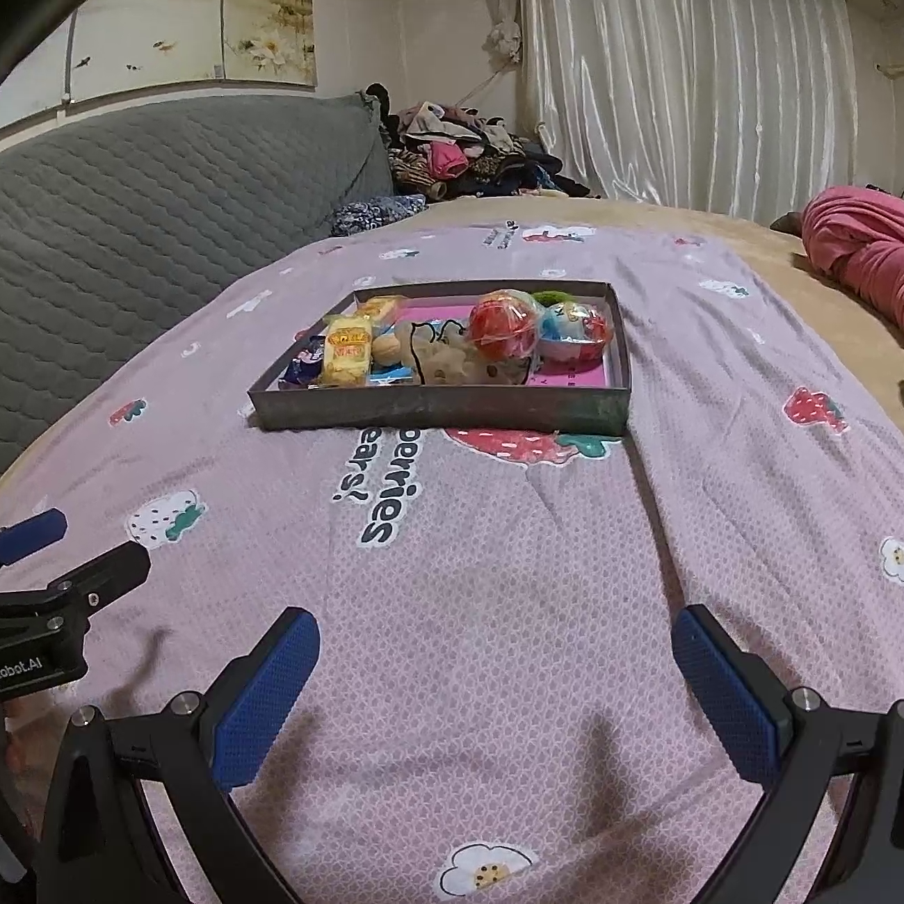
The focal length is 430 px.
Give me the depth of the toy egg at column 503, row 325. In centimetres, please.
26.5 cm
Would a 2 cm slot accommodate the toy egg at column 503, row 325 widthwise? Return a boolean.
false
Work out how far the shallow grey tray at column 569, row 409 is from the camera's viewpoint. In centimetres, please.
27.7 cm
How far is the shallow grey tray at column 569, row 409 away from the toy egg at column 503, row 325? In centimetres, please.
7.1 cm
